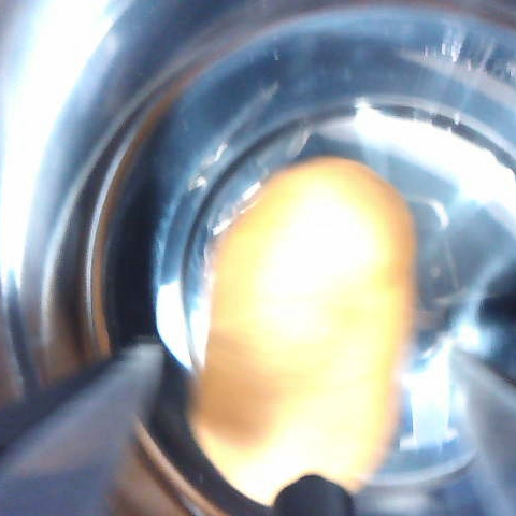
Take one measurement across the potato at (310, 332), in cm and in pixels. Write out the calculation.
True span ≈ 5.0 cm
Opposite edges: (209, 317), (408, 347)
Apparent span = sqrt((408 - 209)^2 + (347 - 317)^2) = 201 px
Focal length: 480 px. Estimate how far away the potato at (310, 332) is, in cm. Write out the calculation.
Distance = focal length * true span / apparent span = 480 * 5.0 / 201 = 11.9 cm
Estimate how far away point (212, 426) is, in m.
0.119
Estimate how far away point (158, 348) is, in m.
0.118
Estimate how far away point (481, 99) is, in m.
0.159
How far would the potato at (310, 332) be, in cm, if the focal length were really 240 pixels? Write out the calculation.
Distance = focal length * true span / apparent span = 240 * 5.0 / 201 = 6.0 cm
